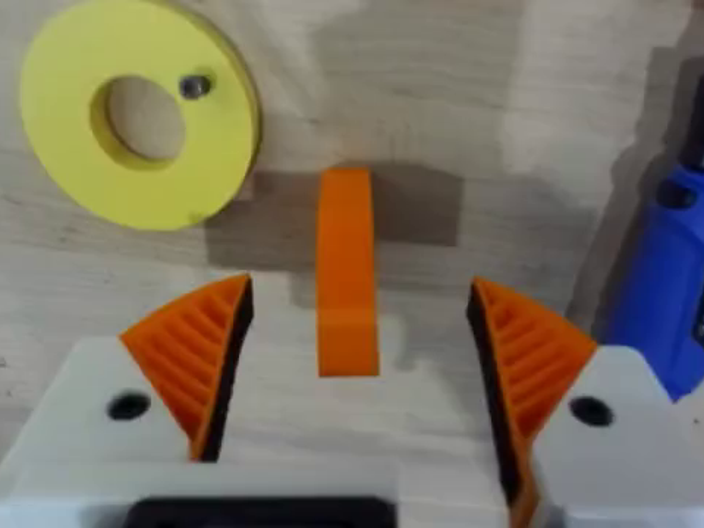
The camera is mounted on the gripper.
z offset point (399, 324) from the yellow disc at (141, 131): 2 inches
3D dist point (512, 115) to the yellow disc at (141, 131): 6 inches
range to point (313, 170): 9 inches
point (512, 115) distance from viewpoint: 9 inches
point (641, 258) camera distance: 9 inches
point (575, 175) distance from viewpoint: 9 inches
estimated depth of point (53, 137): 8 inches
lens-to-point (163, 201) distance: 9 inches
